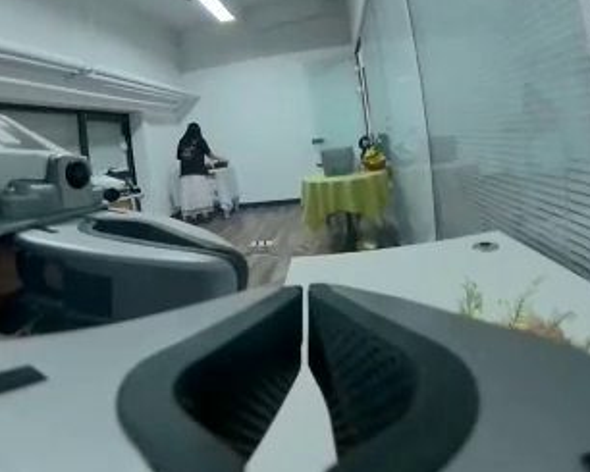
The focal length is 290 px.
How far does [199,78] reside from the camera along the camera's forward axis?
3872 mm

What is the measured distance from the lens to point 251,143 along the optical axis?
4096 mm

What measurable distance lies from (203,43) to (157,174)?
7.127ft

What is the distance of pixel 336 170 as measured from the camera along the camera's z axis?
8.159 feet

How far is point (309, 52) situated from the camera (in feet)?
11.758

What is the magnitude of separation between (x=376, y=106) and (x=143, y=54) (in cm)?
318.4

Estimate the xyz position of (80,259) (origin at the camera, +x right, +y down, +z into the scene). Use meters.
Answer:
(-0.083, 0.014, 0.103)

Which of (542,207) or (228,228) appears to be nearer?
(542,207)

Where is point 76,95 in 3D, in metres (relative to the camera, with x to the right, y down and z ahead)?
(-2.310, -1.283, 2.342)

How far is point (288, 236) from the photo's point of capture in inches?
130.32

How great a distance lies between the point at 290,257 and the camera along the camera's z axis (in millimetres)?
2798

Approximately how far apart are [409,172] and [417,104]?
0.539 metres

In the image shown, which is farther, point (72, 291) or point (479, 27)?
point (479, 27)

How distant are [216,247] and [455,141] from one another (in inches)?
45.73

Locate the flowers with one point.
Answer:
(527,311)

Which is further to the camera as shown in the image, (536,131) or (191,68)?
(191,68)

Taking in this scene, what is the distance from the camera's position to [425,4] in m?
0.900

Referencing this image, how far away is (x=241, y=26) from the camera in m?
3.547
